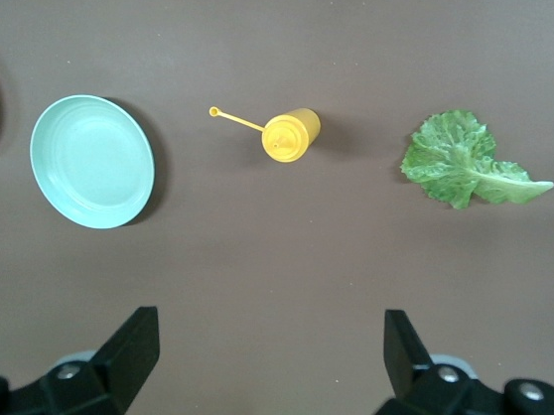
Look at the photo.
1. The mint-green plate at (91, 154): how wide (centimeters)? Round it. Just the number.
20
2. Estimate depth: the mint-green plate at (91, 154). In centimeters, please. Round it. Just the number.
57
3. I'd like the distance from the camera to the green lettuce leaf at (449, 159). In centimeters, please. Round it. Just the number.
48
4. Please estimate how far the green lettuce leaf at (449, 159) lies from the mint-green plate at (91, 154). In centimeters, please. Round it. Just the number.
51
